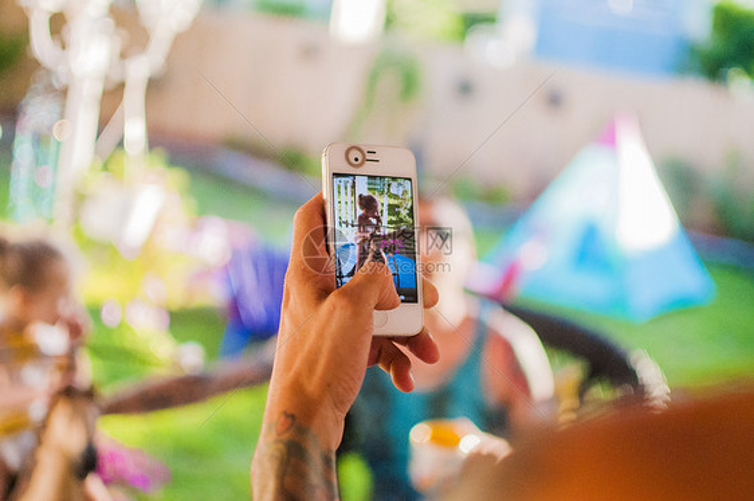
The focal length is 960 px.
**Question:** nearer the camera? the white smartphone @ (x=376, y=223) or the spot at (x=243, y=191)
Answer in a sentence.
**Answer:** The nearer to the camera, of the white smartphone @ (x=376, y=223) and the spot at (x=243, y=191), is the white smartphone @ (x=376, y=223).

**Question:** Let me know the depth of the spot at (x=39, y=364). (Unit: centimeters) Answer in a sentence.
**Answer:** Measured from the camera, the spot at (x=39, y=364) is 74.0 cm away.

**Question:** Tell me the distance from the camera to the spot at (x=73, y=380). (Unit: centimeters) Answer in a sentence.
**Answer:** The spot at (x=73, y=380) appears at a camera distance of 75.7 cm.

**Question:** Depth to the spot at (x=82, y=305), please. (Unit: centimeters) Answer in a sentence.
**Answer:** Looking through the camera, the spot at (x=82, y=305) is about 77.5 cm away.

